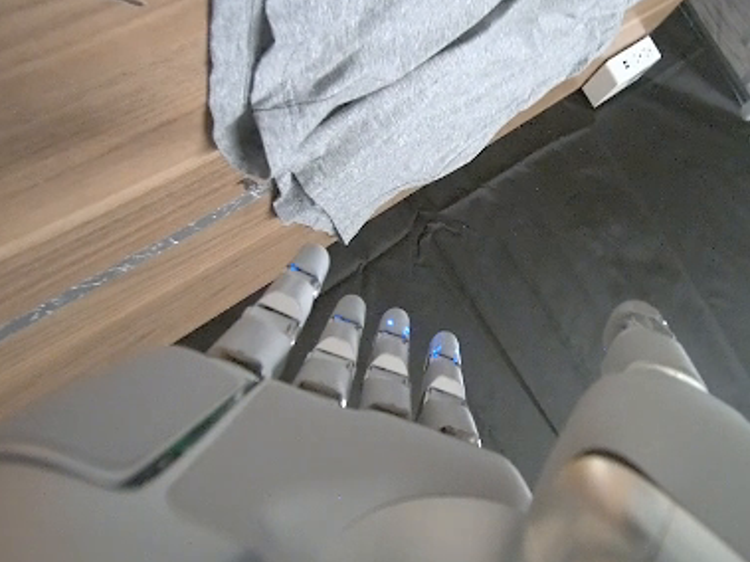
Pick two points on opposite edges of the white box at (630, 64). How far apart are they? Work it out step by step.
Actual size ≈ 15.7 cm
Endpoints: (586, 94), (655, 48)
Size in the image = √((655 - 586)² + (94 - 48)²) = 83 px
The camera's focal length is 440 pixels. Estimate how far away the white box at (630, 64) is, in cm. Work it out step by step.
Depth = focal length · actual size / size in the image = 440 · 15.7 / 83 = 83.2 cm
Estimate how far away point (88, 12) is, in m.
0.150
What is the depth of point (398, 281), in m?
0.645
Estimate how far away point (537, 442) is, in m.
0.651
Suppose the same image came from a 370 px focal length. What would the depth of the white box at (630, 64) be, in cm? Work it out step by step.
Depth = focal length · actual size / size in the image = 370 · 15.7 / 83 = 70.0 cm
